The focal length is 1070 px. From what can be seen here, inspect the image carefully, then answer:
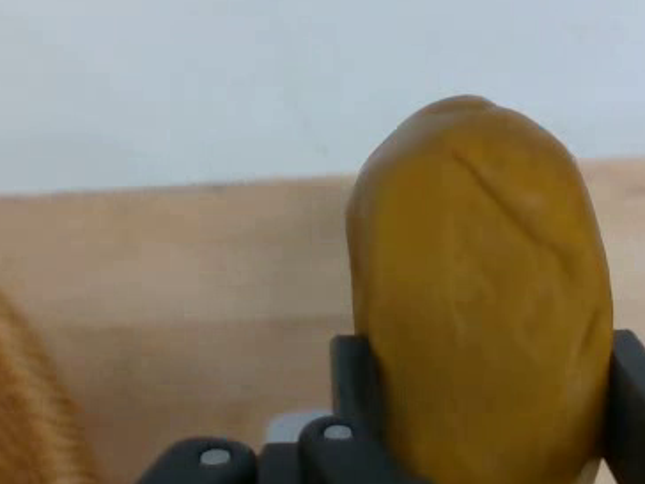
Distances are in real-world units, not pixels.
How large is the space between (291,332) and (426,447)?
5.57 inches

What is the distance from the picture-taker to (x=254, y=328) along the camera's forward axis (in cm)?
32.2

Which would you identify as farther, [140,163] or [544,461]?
[140,163]

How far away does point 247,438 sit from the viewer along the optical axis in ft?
1.016

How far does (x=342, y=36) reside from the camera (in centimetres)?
35.8

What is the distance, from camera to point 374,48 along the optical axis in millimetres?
355

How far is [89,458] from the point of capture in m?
0.244

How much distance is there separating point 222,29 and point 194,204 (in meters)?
0.065

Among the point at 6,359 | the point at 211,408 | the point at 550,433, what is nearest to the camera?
the point at 550,433

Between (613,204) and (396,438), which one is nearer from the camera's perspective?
(396,438)

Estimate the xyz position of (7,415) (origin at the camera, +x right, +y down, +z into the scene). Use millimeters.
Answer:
(-77, 42, 260)

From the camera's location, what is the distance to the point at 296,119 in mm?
349

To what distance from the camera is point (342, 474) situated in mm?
136

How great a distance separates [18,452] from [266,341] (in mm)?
81

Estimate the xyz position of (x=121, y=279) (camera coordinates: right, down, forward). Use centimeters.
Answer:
(-6.2, 1.2, 33.2)

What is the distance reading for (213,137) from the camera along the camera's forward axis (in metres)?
0.350

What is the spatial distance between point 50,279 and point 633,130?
7.41 inches

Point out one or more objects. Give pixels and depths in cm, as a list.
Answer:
- potato [484,318]: 18.0 cm
- board [170,305]: 32.7 cm
